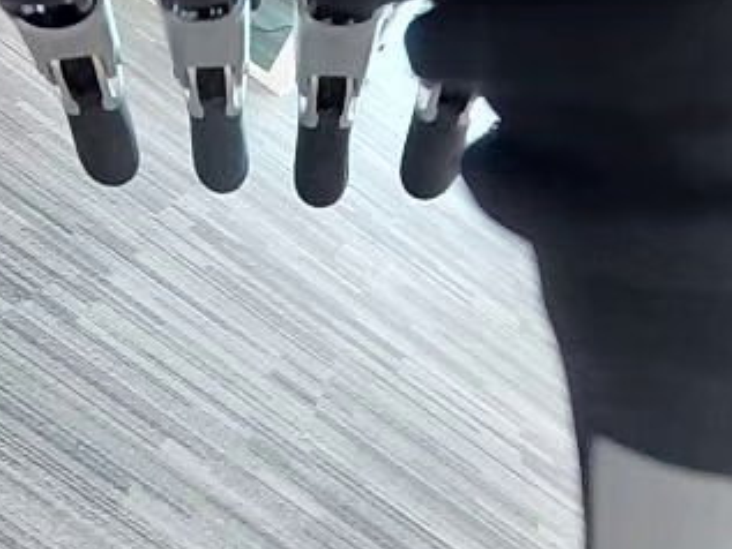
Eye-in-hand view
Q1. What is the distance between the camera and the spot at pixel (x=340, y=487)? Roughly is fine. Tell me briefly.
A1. The spot at pixel (x=340, y=487) appears at a camera distance of 97 centimetres.

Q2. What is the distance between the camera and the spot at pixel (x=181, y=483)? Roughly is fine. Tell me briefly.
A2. The spot at pixel (x=181, y=483) appears at a camera distance of 85 centimetres.

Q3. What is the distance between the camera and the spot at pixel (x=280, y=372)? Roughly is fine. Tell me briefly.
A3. The spot at pixel (x=280, y=372) appears at a camera distance of 106 centimetres.

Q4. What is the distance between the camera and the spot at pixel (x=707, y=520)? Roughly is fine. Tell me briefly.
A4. The spot at pixel (x=707, y=520) appears at a camera distance of 8 centimetres.

